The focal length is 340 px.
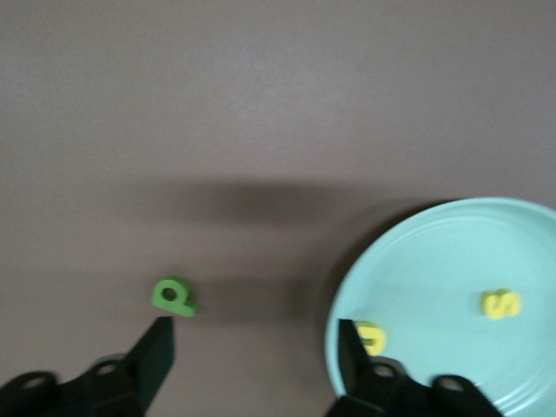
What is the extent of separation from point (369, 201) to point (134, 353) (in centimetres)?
17.5

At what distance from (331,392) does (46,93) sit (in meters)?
0.30

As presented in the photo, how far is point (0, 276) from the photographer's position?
25.3 centimetres

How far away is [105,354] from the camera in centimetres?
26.3

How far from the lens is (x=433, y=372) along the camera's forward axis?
254mm

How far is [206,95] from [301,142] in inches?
2.83

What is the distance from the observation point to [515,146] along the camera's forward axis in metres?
0.23

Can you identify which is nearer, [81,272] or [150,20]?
[150,20]

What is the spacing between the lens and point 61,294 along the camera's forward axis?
255mm

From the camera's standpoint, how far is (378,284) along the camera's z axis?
242 mm

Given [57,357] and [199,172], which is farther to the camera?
[57,357]

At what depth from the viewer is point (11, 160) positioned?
23.7cm

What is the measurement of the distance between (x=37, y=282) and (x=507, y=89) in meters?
0.36

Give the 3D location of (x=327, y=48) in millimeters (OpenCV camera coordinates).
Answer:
(31, -107, 221)

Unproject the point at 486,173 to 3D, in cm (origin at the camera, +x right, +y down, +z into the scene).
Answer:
(14.4, -2.6, 23.3)

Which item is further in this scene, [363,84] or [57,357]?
[57,357]

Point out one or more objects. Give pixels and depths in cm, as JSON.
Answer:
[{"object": "green plate", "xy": [451, 261], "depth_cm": 23.9}]

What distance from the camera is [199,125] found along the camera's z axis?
0.23 meters
